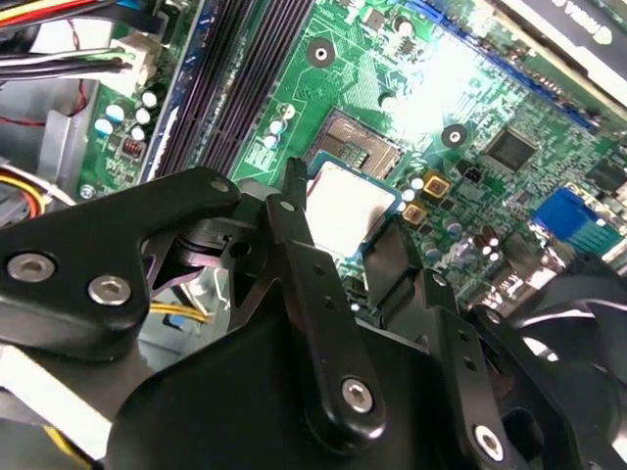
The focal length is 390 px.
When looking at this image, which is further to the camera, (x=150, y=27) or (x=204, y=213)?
(x=150, y=27)

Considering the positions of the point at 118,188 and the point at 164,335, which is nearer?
the point at 118,188

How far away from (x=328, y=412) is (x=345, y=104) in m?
0.150

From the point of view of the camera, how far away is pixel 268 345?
0.073 meters

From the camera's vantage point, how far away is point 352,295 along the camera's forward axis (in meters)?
0.239

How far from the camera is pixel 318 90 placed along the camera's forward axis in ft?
0.579

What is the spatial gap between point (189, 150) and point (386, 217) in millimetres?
100

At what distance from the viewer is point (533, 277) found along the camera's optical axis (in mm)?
195

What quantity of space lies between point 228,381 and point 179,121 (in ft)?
0.474

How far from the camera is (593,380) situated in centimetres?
14.1

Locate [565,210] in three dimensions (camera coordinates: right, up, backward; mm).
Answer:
(129, 12, -195)

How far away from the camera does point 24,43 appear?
125 millimetres

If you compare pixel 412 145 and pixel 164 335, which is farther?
pixel 164 335

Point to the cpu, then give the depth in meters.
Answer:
(345, 204), 0.146 meters

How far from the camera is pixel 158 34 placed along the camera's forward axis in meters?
0.143

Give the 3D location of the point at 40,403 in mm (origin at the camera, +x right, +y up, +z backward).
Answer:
(-43, -27, -60)

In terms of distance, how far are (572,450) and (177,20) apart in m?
0.185

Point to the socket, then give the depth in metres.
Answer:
[357,142], 0.188 metres

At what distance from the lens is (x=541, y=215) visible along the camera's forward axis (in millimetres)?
206
